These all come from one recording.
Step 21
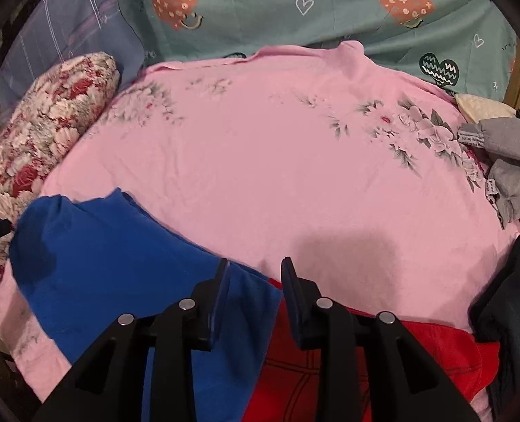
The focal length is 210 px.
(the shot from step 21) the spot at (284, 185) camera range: 231 mm
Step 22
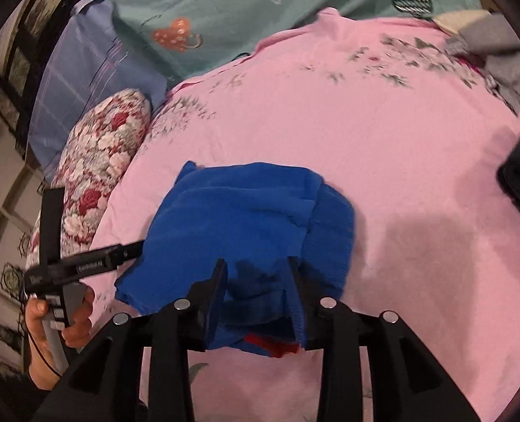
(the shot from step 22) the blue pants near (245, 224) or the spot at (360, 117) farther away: the spot at (360, 117)
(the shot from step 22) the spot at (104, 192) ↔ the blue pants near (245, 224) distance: 529 mm
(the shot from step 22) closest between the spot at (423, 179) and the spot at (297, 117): the spot at (423, 179)
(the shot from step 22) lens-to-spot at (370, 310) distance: 121 mm
